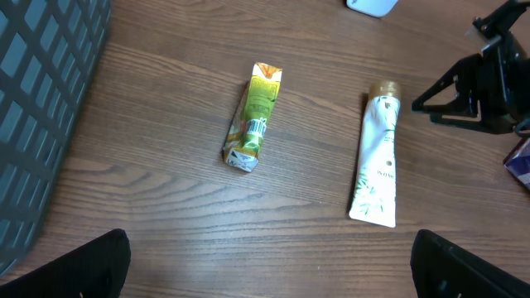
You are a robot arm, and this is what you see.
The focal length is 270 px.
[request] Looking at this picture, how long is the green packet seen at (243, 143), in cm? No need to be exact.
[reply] approximately 14cm
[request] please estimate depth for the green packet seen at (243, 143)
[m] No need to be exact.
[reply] approximately 0.31m
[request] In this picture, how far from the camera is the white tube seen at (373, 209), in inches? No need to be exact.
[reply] approximately 15in
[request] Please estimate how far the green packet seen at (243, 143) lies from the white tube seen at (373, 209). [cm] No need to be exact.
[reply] approximately 20cm
